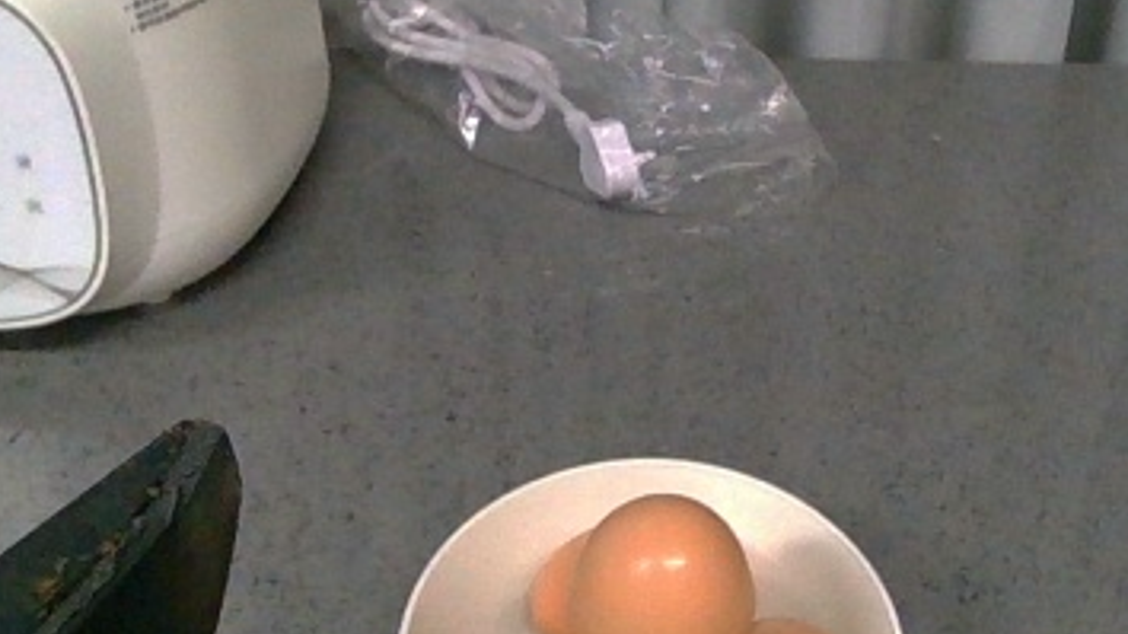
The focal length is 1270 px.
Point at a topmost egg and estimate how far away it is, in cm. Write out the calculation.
Location: (667, 584)
Edges: (571, 603), (753, 603)
Apparent size = 753 - 571 = 182 px
Physical size: about 4.0 cm
Depth = focal length * physical size / apparent size = 1270 * 4.0 / 182 = 27.9 cm
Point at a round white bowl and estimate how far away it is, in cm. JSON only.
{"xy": [470, 606], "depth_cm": 32.3}
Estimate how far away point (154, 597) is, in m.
0.085
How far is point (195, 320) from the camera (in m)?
0.474
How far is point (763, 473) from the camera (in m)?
0.410
